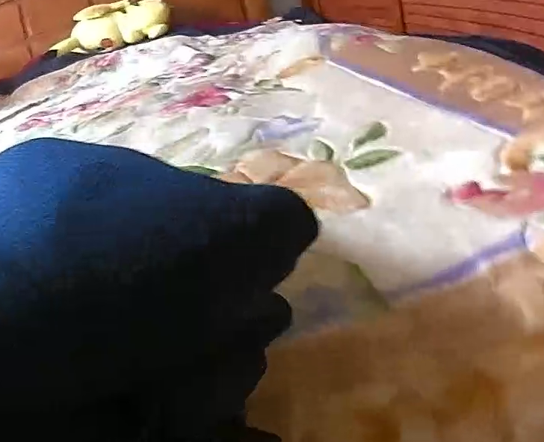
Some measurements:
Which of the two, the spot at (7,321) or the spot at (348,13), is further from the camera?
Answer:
the spot at (348,13)
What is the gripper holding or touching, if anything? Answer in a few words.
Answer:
Unclear; possibly something dark blue
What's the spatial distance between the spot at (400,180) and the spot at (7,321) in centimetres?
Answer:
about 30.2 cm
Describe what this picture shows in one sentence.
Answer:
A dark blue, cloth-like shape fills the lower left in front of a bed covered with a flowery blanket, with a yellow plush toy near the wooden panels at the back.
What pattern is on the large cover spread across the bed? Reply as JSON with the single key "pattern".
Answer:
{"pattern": "floral"}
